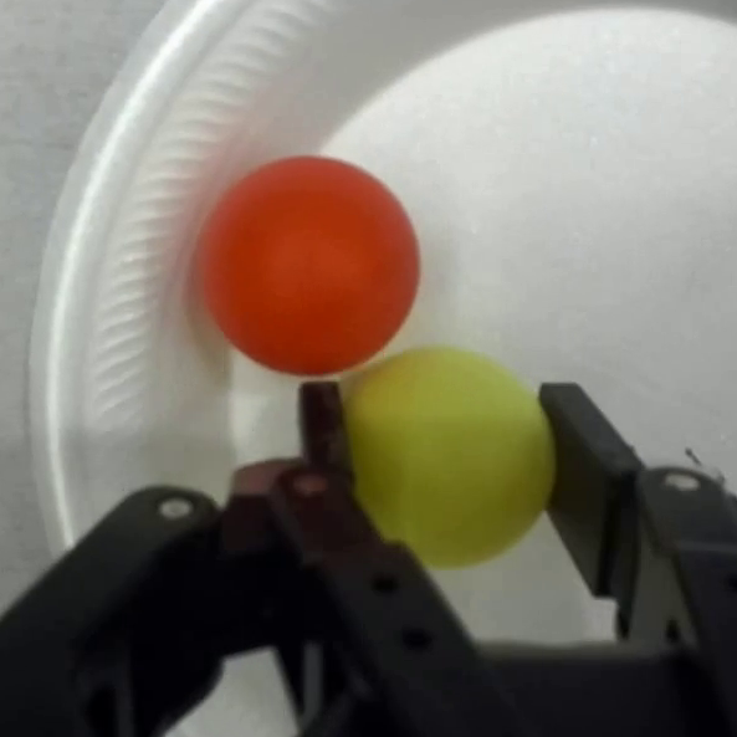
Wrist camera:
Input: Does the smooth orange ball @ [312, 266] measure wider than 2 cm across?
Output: Yes.
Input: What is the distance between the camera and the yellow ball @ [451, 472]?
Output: 15.5 cm.
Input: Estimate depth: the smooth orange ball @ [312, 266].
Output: 15.4 cm.
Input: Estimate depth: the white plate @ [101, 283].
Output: 16.3 cm.
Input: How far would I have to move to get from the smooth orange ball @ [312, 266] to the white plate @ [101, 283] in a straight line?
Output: 3.9 cm.
